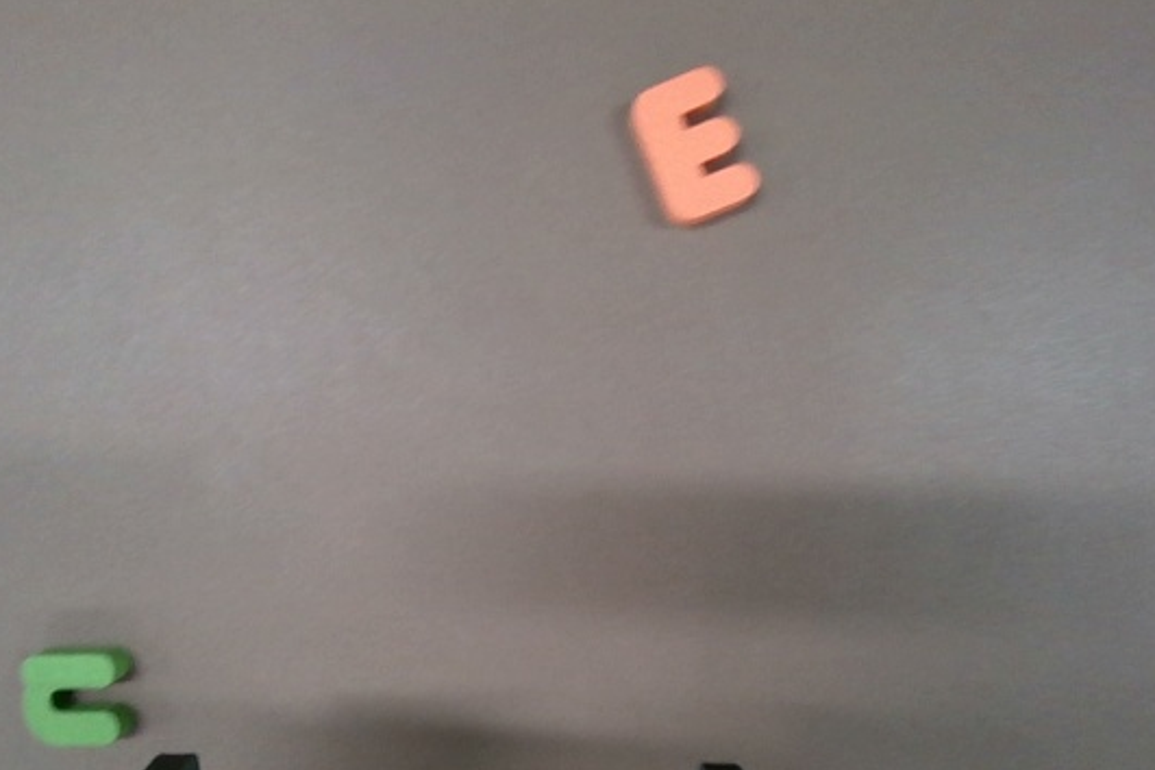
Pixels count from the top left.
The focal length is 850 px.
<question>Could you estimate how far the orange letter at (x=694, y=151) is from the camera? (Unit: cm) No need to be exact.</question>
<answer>19 cm.</answer>
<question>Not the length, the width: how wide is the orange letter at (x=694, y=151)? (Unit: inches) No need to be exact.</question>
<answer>1 in.</answer>
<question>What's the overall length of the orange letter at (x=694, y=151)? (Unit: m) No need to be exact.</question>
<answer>0.03 m.</answer>
